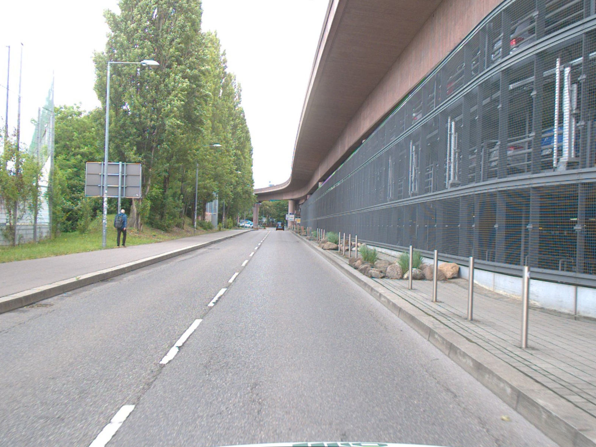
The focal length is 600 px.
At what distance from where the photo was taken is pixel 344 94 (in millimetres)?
42057

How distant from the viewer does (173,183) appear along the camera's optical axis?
62168mm

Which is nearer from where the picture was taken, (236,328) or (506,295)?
(236,328)

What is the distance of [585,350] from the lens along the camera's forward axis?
6.95m

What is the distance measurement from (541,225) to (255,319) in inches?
246

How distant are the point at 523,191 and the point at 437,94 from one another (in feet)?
22.1

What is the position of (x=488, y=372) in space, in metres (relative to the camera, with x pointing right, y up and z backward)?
(1.89, -1.41, -5.94)

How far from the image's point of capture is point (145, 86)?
133 ft

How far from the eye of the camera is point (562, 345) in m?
7.29

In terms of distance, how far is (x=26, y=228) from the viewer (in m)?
26.6

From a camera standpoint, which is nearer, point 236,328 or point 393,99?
point 236,328

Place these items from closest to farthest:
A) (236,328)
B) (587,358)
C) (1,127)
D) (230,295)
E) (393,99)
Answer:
(587,358) < (236,328) < (230,295) < (1,127) < (393,99)

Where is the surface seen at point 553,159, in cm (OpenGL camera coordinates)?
(493, 117, -1152)

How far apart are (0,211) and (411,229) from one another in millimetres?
15925

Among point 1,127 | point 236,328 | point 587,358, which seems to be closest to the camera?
point 587,358

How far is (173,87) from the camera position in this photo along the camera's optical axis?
40.2m

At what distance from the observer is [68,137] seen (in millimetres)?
49692

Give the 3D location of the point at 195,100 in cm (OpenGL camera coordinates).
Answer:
(-743, 849, -4369)

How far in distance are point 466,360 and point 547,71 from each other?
9.76 metres

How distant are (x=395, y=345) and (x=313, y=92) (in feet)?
119

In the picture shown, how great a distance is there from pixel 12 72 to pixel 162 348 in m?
20.7

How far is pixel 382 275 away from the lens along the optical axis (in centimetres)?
1524

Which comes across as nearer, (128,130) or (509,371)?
(509,371)
